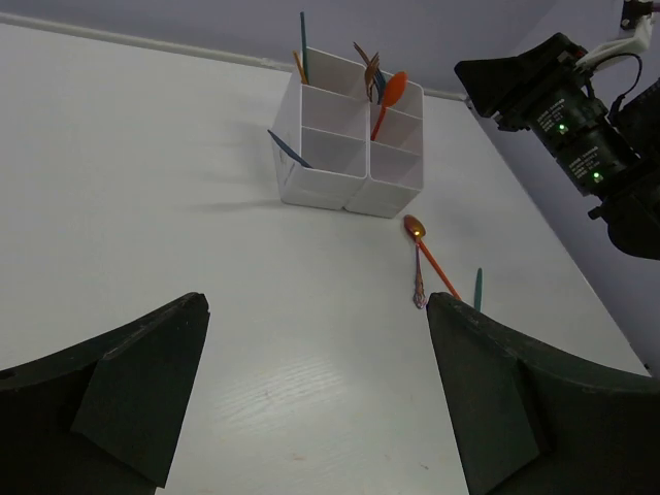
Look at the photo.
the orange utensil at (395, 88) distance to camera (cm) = 49
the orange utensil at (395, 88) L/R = right
